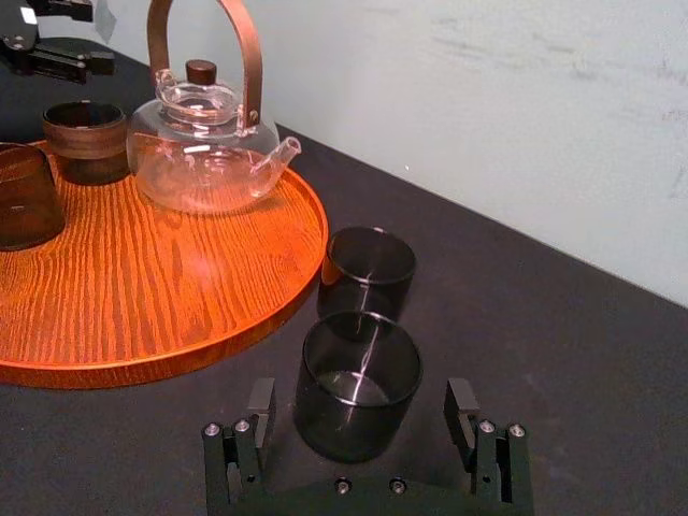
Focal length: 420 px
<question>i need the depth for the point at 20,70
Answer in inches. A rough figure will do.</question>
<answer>around 14 inches</answer>
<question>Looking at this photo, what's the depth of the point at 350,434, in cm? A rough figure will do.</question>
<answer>around 22 centimetres</answer>
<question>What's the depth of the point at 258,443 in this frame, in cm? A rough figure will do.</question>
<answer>around 15 centimetres</answer>
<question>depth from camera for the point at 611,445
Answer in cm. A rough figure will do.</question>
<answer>around 27 centimetres</answer>
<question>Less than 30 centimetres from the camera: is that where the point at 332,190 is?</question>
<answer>no</answer>
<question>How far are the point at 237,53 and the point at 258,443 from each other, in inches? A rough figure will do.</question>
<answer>around 24 inches</answer>
